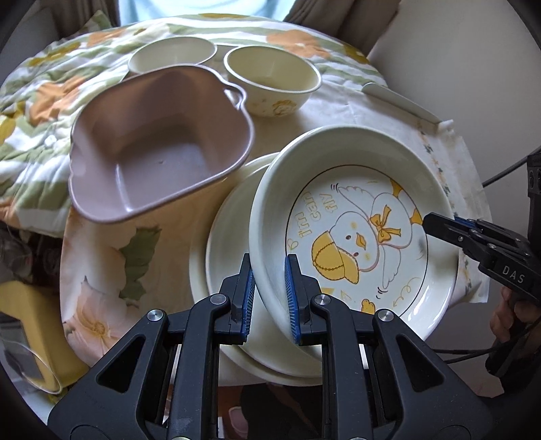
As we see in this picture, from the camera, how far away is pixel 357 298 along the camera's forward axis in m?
0.129

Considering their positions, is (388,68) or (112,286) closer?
(112,286)

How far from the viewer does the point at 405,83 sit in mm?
774

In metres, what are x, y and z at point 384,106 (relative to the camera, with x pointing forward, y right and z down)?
(0.323, 0.220, -0.195)

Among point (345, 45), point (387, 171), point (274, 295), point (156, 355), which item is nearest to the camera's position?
point (156, 355)

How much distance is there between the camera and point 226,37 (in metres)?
0.597

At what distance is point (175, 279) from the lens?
0.144 meters

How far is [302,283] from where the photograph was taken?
0.090m

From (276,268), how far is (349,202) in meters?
0.075

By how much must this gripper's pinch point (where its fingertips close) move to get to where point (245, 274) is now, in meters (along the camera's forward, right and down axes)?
(-0.035, -0.011, -0.003)

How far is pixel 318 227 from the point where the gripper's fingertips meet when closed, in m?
0.041

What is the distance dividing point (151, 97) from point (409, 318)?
0.303m

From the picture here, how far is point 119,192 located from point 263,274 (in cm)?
15.3

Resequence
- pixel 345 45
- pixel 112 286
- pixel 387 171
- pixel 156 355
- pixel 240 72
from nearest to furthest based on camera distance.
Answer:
pixel 156 355 → pixel 112 286 → pixel 387 171 → pixel 240 72 → pixel 345 45

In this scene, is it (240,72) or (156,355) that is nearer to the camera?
(156,355)

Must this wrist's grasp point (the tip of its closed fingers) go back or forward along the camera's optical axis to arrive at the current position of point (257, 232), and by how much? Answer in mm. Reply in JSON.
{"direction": "back", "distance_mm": 20}

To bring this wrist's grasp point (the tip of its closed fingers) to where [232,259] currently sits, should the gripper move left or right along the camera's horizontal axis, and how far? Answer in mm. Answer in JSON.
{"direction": "left", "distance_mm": 23}

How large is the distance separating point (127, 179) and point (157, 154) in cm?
3.8

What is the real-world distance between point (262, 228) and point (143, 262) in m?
0.107

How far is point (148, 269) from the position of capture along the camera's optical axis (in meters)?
0.141

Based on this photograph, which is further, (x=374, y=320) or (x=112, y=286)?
(x=112, y=286)

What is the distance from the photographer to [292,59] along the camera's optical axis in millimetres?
221

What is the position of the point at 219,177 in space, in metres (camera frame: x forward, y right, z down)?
(0.121, -0.030, -0.018)

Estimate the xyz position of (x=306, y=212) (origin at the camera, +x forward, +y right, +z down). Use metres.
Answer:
(0.142, 0.025, 0.003)

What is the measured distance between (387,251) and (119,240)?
0.221m

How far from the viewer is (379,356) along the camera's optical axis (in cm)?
5.2

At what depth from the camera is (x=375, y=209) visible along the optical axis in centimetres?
15.3
